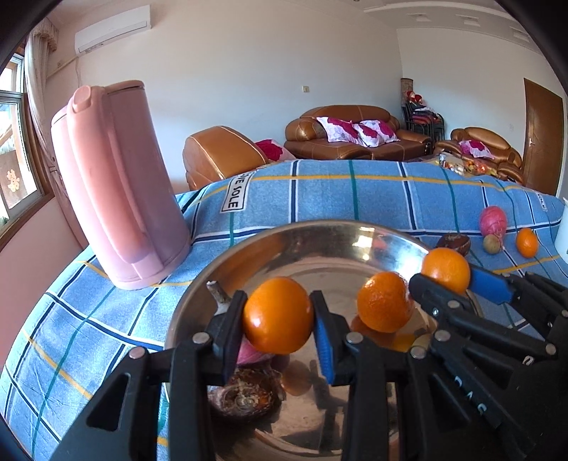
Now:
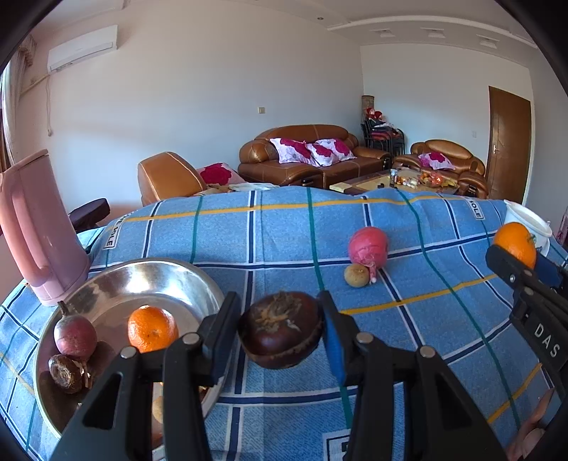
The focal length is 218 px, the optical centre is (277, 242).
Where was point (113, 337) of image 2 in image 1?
hidden
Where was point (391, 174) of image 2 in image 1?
[440, 159]
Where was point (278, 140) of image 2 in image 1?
[325, 119]
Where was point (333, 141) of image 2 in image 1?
[377, 122]
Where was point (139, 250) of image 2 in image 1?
[284, 213]
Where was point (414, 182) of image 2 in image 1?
[460, 168]
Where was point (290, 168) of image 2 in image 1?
[341, 147]
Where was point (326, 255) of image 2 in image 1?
[464, 227]
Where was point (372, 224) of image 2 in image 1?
[488, 204]
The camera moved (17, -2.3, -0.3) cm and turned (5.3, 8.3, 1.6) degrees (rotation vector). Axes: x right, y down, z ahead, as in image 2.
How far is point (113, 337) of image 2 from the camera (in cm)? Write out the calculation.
In image 1: hidden, so can't triangulate
Estimated depth ≈ 17.0 cm
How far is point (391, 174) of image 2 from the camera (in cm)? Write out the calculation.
In image 1: (440, 159)
Lens distortion: too large to triangulate
Estimated depth ≈ 152.3 cm
